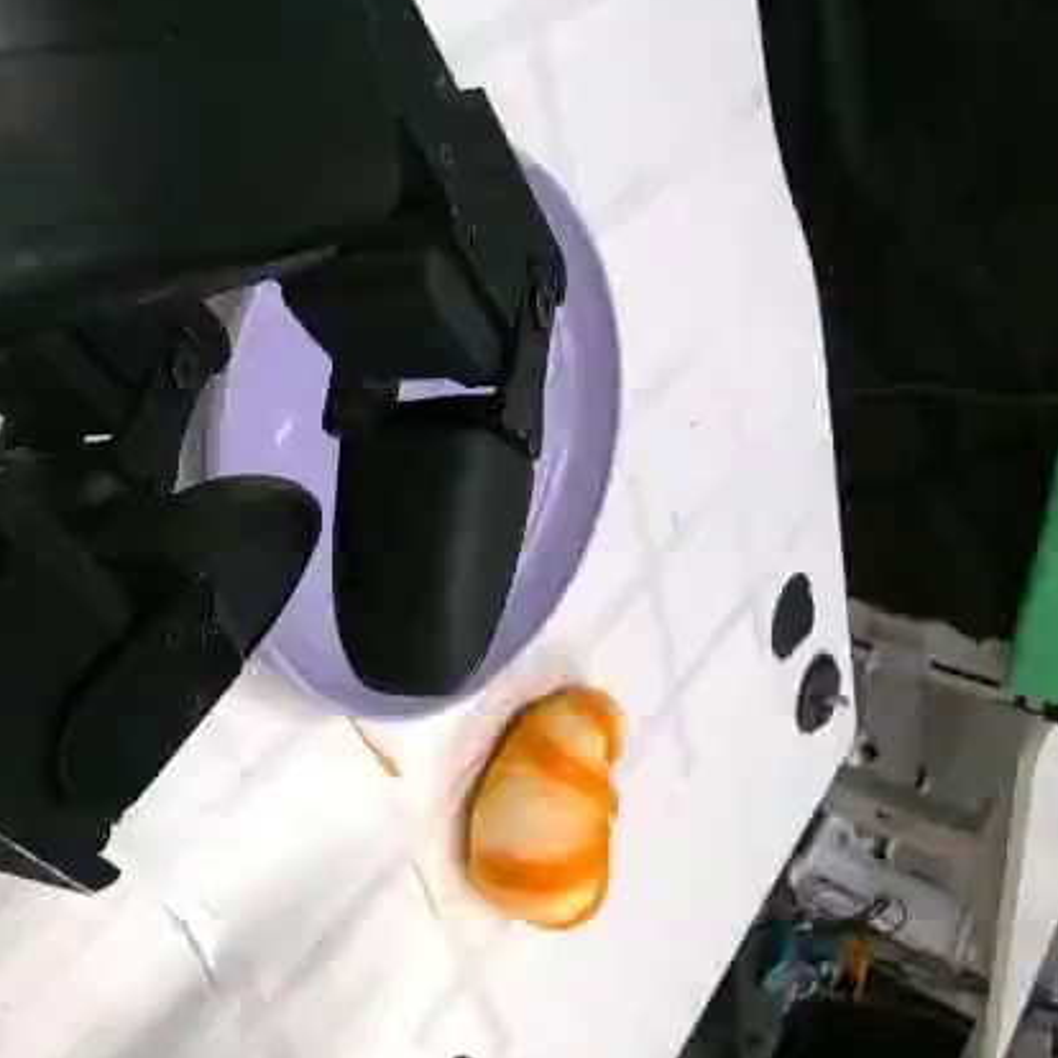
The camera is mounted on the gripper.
From this photo, how wide is the orange-striped bun at (x=543, y=806) in mm? 63
How much distance separates the camera from the orange-striped bun at (x=543, y=806) in mm? 404
Range to the plate at (x=581, y=405) in mm? 405
What size is the orange-striped bun at (x=543, y=806) along its longest edge in mm? 95
